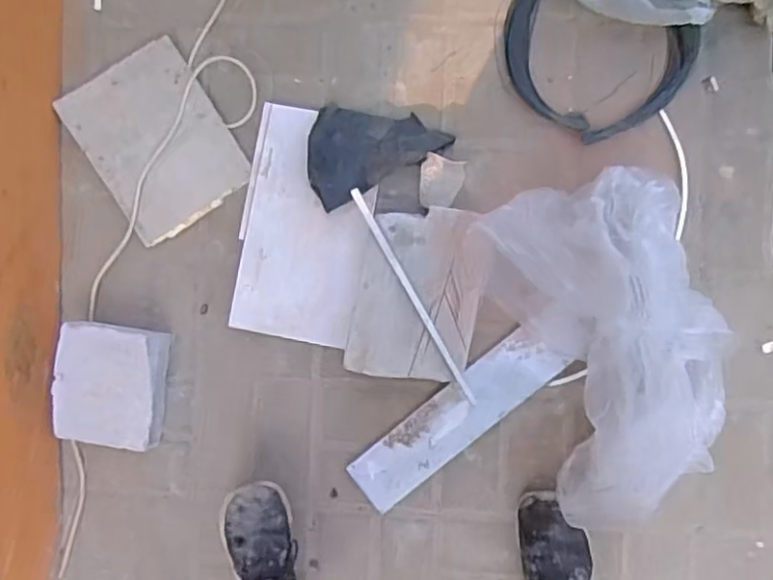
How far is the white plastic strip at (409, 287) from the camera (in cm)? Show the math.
Endpoints: (352, 188), (472, 403)
True size ≈ 40.2 cm
Apparent size = sqrt((472 - 352)^2 + (403 - 188)^2) = 246 px
Focal length ≈ 650 px
Distance = focal length * true size / apparent size = 650 * 40.2 / 246 = 106.2 cm
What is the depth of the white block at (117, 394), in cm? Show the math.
Endpoints: (108, 324), (109, 447)
True size ≈ 21.5 cm
Apparent size = sqrt((109 - 108)^2 + (447 - 324)^2) = 123 px
Distance = focal length * true size / apparent size = 650 * 21.5 / 123 = 113.6 cm
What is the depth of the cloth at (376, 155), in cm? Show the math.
Endpoints: (323, 208), (454, 136)
True size ≈ 25.4 cm
Apparent size = sqrt((454 - 323)^2 + (208 - 136)^2) = 149 px
Distance = focal length * true size / apparent size = 650 * 25.4 / 149 = 110.8 cm
